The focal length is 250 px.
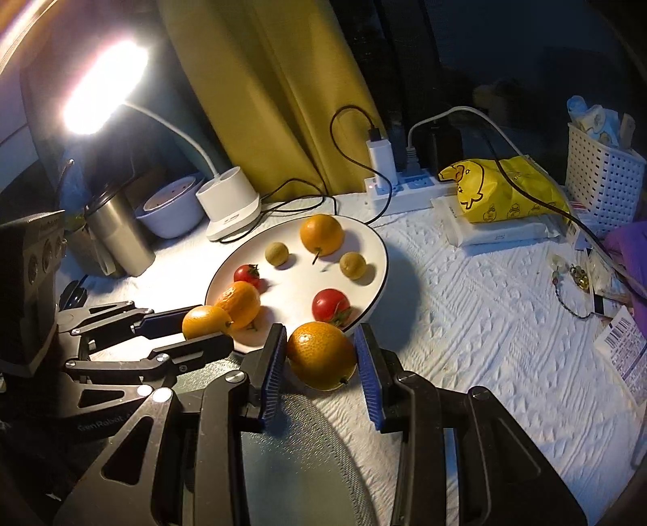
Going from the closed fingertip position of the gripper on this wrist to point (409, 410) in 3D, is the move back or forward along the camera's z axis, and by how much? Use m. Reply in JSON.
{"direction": "back", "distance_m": 0.066}

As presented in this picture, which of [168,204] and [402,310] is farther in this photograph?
[168,204]

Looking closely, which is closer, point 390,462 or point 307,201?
point 390,462

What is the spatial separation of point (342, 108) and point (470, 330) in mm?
288

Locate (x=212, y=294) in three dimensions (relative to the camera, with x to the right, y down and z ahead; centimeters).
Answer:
(-11.0, 3.0, 23.5)

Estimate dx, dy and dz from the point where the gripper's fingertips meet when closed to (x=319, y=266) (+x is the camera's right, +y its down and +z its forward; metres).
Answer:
(-0.002, -0.034, 0.126)

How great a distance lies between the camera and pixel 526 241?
7.72 inches

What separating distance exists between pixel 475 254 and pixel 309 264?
0.173 metres

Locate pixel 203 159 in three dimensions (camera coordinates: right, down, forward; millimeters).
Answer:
(-200, -179, 364)

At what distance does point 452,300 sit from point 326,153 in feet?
0.877

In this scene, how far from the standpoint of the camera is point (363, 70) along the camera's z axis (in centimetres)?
28.0

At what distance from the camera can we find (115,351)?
23.7 cm

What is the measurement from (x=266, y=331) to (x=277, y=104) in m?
0.290

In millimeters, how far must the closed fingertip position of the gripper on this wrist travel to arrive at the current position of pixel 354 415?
68

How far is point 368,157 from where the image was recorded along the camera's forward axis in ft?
1.044

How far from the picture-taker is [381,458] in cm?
11.3

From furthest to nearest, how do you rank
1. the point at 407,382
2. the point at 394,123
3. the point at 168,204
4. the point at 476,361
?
the point at 168,204, the point at 394,123, the point at 476,361, the point at 407,382

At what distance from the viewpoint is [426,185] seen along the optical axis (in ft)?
0.927

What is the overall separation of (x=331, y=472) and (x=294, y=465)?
0.98 inches

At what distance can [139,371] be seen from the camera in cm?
9.2

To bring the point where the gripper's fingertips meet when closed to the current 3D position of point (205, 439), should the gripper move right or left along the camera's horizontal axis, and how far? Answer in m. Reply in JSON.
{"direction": "left", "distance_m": 0.031}

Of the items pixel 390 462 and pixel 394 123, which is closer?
pixel 390 462

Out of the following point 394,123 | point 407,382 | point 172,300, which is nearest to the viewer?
point 407,382

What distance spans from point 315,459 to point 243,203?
374mm

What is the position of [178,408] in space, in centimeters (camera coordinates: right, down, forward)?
(-4.7, 4.7, 6.2)

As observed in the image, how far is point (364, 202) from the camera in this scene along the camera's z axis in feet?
1.126

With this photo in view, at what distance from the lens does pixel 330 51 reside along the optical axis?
0.208 m
